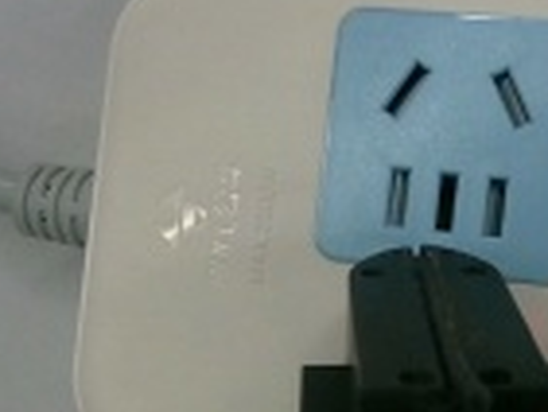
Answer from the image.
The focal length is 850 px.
### I'd like to know the distance between pixel (x=204, y=95) and pixel (x=246, y=169). I need it in cm. Leave out the unit.
1.2

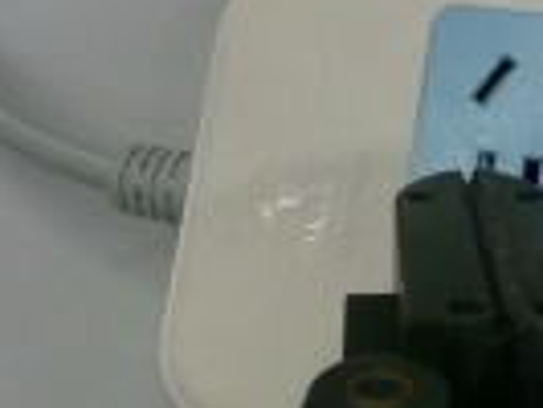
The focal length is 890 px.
### I'd like to know the distance between the white power strip @ (x=320, y=124) and pixel (x=300, y=206). I need it in cm. Leave out the unit.
1.2

